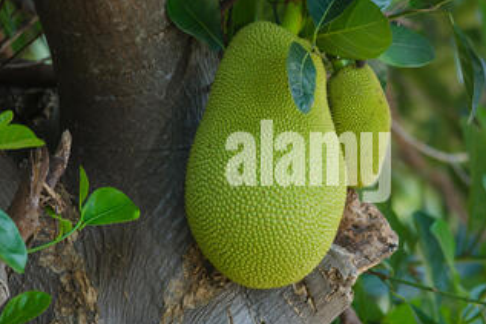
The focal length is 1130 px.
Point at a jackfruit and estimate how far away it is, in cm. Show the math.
Location: (241, 175)
Endpoints: (259, 22), (265, 286)
Apparent size = sqrt((265 - 259)^2 + (286 - 22)^2) = 264 px
Physical size: about 35.0 cm
Depth = focal length * physical size / apparent size = 1130 * 35.0 / 264 = 149.8 cm
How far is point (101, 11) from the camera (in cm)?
152.6
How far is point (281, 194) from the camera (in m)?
1.481
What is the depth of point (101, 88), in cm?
157.9
